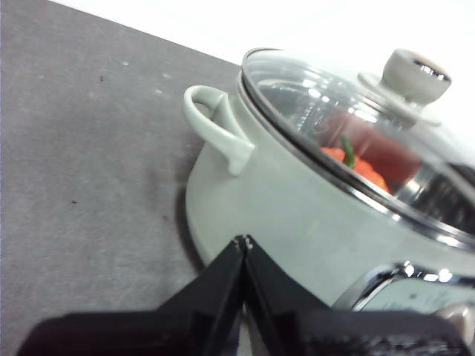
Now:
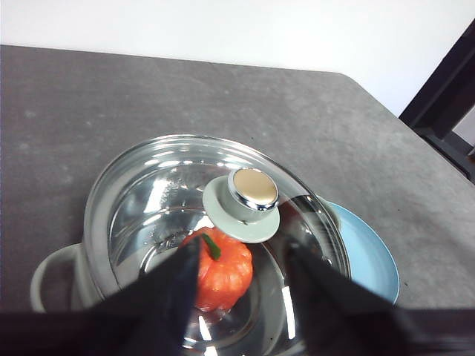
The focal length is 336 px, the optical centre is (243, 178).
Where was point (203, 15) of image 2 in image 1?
[324, 43]
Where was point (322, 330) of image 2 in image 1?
on the gripper
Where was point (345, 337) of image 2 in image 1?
on the gripper
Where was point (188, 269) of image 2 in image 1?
on the gripper
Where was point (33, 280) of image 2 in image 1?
[188, 93]
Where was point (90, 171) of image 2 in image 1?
hidden
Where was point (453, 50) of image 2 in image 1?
out of view
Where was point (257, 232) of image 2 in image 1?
[424, 112]
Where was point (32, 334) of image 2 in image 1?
on the gripper
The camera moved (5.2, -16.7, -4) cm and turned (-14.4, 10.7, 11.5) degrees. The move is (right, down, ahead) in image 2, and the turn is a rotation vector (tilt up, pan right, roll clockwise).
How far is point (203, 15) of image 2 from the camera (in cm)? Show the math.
In image 1: (324, 43)
Lens distortion: small
Corrected for the turn = (324, 43) rotated by (14.4, -10.7, -11.5) degrees = (226, -73)
Parallax in y = -73 - 15 = -88 px
Pixels from centre = -73 - 178 = -251 px
Depth = (focal length * move down - pixels from centre * move ahead) / parallax = (336 * (-16.7) - (-251) * (-4)) / (-88) = (-5611.2 - 1004) / (-88) = -6615.2 / (-88) = 75.2 cm
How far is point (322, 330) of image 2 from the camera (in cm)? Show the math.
In image 1: it moves with the camera, so can't triangulate
Depth: about 8.8 cm
